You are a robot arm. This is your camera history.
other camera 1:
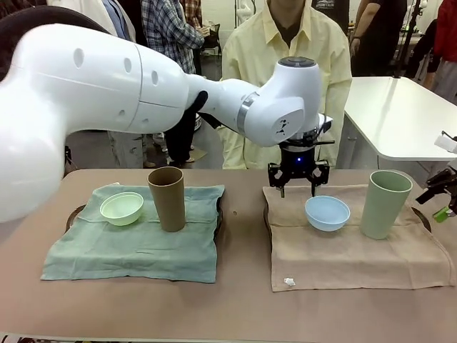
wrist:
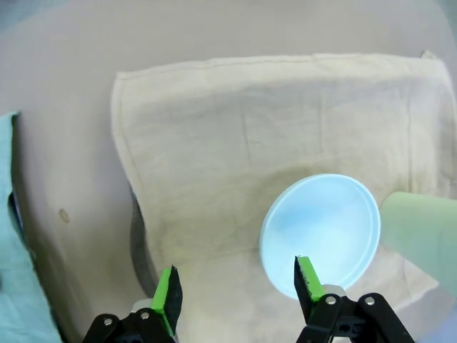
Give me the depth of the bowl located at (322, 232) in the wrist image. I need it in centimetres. 23 cm
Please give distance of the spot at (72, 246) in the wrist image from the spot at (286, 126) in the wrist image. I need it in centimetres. 24 cm
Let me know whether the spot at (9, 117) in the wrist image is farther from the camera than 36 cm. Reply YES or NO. NO
